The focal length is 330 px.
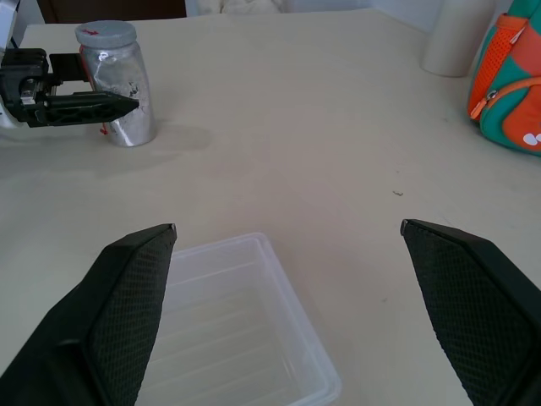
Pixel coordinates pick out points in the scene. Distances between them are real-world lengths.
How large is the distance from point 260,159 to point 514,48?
0.981 feet

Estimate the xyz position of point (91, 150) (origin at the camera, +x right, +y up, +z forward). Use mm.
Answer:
(-185, 54, 353)

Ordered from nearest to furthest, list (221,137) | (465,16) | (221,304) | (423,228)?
(423,228)
(221,304)
(221,137)
(465,16)

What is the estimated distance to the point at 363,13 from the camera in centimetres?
82.2

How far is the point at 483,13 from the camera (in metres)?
0.492

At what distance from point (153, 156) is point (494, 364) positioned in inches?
13.34

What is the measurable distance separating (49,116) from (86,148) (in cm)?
7.6

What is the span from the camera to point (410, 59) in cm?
59.7

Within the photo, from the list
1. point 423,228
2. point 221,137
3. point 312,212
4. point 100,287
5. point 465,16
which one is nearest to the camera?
point 100,287

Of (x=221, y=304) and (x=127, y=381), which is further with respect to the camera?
(x=221, y=304)

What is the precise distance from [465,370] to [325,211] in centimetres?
22.8

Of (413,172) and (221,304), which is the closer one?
(221,304)

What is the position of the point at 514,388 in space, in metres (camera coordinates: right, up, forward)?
(0.045, -0.034, 0.060)

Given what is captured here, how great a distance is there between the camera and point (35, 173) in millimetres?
319

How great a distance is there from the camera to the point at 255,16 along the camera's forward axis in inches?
29.88

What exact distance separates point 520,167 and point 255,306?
339mm

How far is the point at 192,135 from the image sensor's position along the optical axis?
38.2 centimetres

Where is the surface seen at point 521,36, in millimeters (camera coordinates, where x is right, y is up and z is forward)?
(271, 175, 352)

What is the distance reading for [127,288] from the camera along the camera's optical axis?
0.224 feet

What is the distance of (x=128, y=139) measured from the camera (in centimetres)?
35.4

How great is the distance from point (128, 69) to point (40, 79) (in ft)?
0.234

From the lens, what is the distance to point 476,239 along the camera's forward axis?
0.252 feet
